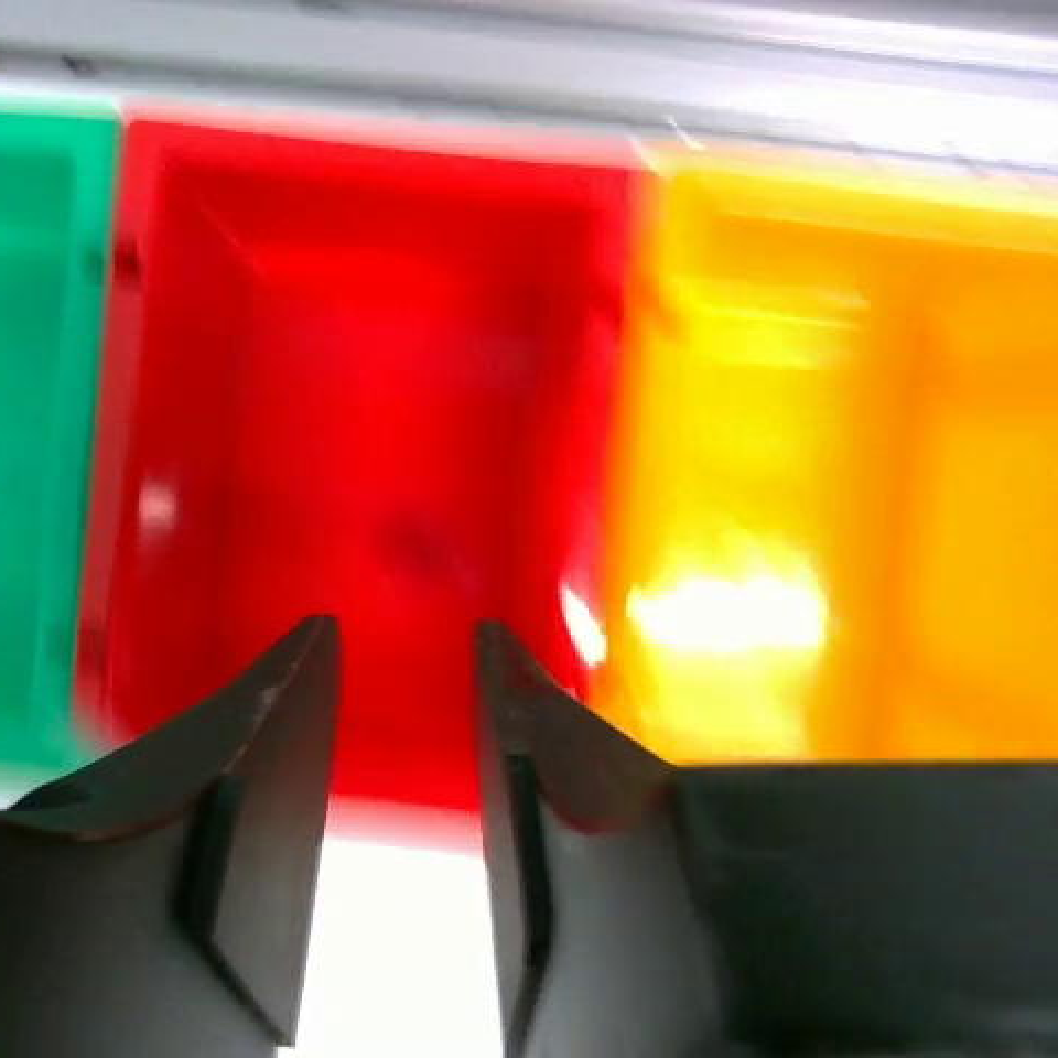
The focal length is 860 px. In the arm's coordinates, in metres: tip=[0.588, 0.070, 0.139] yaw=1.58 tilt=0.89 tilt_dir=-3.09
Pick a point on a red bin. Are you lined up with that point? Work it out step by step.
Red bin: at (358, 375)
Going straight down, the gripper lands at: (439, 594)
Offset right in the image ≈ -0.025 m
Offset up in the image ≈ 0.069 m
Image right, in the arm's axes = (cos(yaw), sin(yaw)) = (cos(1.58), sin(1.58)) = (-0.009, 1.000)
Image up, in the arm's axes = (-sin(yaw), cos(yaw)) = (-1.000, -0.009)
Move = offset right × image right + offset up × image up = -0.025 × (-0.009, 1.000) + 0.069 × (-1.000, -0.009) = (-0.069, -0.026) m
Goal = tip + move = (0.588, 0.070) + (-0.069, -0.026) = (0.519, 0.044) m
Distance to move = √((-0.069)² + (-0.026)²) = 0.074 m
Lined up (within 0.02 m)? 0.074 ≥ 0.02, so no
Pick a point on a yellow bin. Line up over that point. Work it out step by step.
Yellow bin: at (867, 549)
Going straight down, the gripper lands at: (439, 594)
Offset right in the image ≈ 0.133 m
Offset up in the image ≈ 0.014 m
Image right, in the arm's axes = (cos(yaw), sin(yaw)) = (cos(1.58), sin(1.58)) = (-0.009, 1.000)
Image up, in the arm's axes = (-sin(yaw), cos(yaw)) = (-1.000, -0.009)
Move = offset right × image right + offset up × image up = 0.133 × (-0.009, 1.000) + 0.014 × (-1.000, -0.009) = (-0.015, 0.133) m
Goal = tip + move = (0.588, 0.070) + (-0.015, 0.133) = (0.573, 0.203) m
Distance to move = √((-0.015)² + 0.133²) = 0.134 m
Lined up to begin with (within 0.02 m)? 0.134 ≥ 0.02, so no
